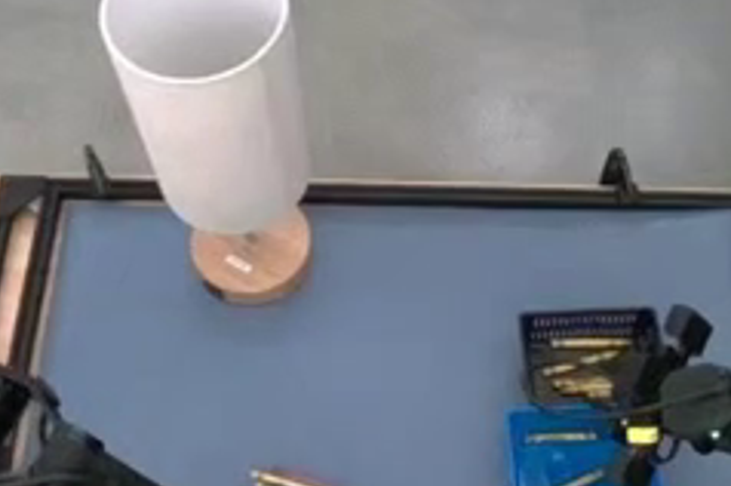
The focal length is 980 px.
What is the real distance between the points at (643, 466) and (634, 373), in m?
0.100
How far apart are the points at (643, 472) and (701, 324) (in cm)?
14.8
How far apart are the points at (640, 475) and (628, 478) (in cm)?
1.8
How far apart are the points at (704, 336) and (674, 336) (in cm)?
3.8
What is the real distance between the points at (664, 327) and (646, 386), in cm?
8.8
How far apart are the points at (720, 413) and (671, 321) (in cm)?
16.6
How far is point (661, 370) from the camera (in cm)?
85.9
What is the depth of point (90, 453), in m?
0.682
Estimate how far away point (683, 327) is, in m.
0.907
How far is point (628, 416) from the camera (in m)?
0.853
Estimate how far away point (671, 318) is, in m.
0.916
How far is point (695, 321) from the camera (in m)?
0.908
